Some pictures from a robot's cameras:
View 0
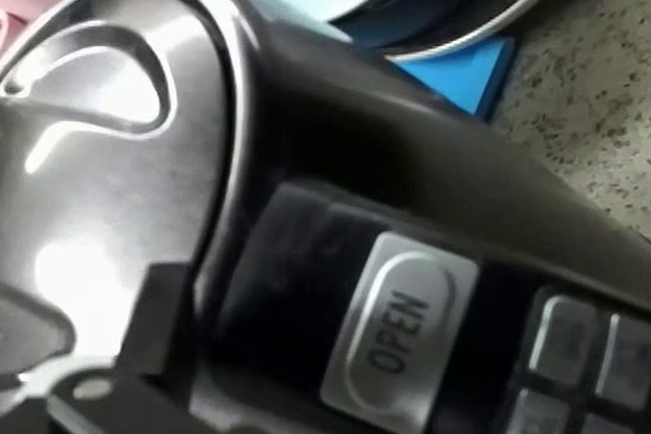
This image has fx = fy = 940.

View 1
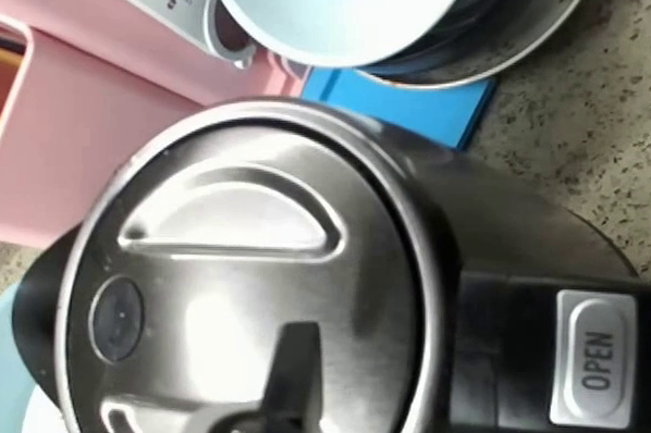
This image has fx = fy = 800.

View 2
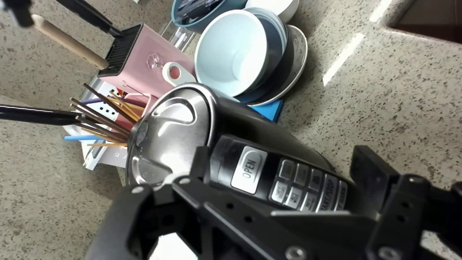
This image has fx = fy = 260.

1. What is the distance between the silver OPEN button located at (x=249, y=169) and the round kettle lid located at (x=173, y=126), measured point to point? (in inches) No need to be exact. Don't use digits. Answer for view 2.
Three inches
